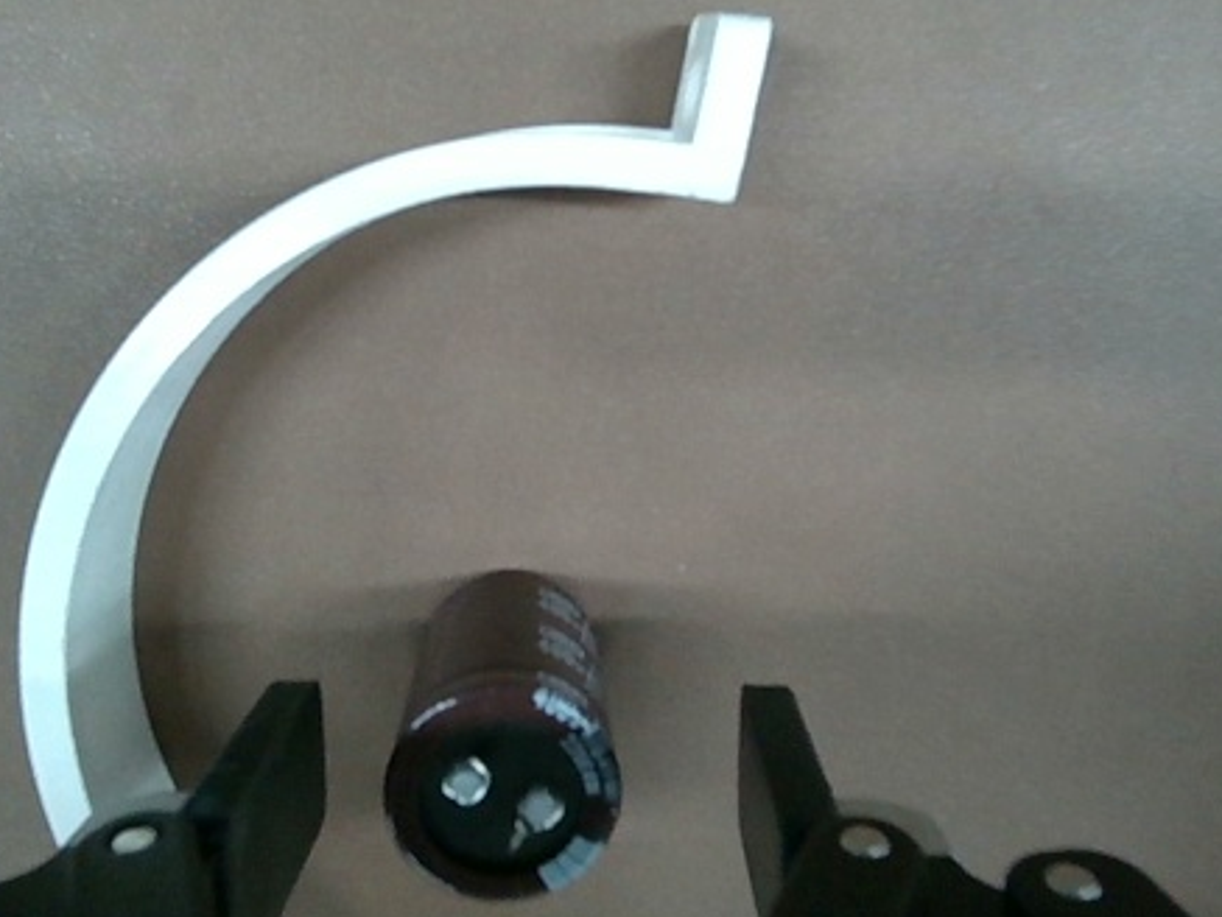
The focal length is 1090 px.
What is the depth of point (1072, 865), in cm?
10.6
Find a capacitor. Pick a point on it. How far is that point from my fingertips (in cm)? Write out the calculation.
Where the fingertips would meet: at (528, 774), depth: about 16.4 cm
Capacitor: at (504, 786), depth: about 13.8 cm
Forward = object depth - fingertip depth = 13.8 - 16.4 = -2.6 cm
Right of the fingertips: about -0.1 cm
Down from the fingertips: about -0.8 cm
Straight-line distance = sqrt(forward^2 + right^2 + down^2) = sqrt((-2.6)^2 + (-0.1)^2 + (-0.8)^2) = 2.7 cm
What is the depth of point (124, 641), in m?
0.167
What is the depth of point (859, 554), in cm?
18.0
